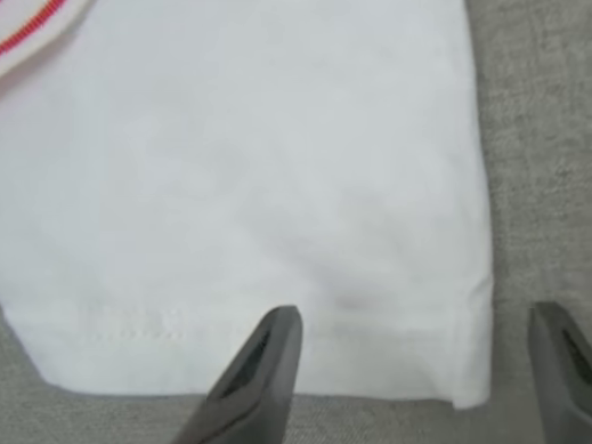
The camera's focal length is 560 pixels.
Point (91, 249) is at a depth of 0.157 meters.
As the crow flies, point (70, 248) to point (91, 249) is 0.006 meters.
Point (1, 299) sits 0.171 meters from the camera.
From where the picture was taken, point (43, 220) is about 0.161 meters away.
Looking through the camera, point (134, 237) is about 0.151 meters away.
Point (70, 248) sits 0.159 meters from the camera.
